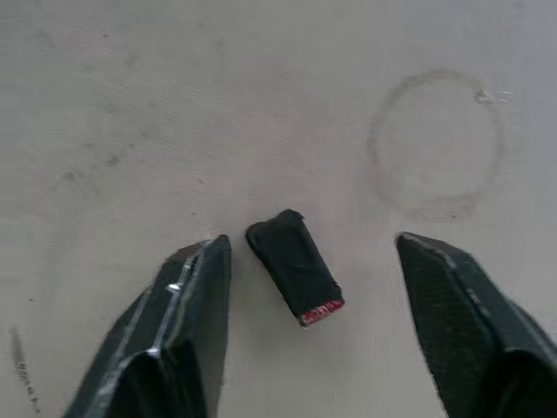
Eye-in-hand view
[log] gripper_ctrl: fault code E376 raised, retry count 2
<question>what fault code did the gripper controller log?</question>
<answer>the logged fault code is E376.</answer>
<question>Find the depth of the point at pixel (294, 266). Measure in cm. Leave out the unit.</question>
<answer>10.6</answer>
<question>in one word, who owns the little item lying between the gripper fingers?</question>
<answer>unknown</answer>
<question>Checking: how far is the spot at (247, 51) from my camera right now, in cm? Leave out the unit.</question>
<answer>9.9</answer>
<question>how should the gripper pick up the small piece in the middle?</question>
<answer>gently, by its long sides</answer>
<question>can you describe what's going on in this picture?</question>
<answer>a small dark rectangular piece with a reddish end lies on a pale, scuffed surface between two black gripper fingers. there's a faint ring-shaped stain toward the upper right and some dark marks at the lower left.</answer>
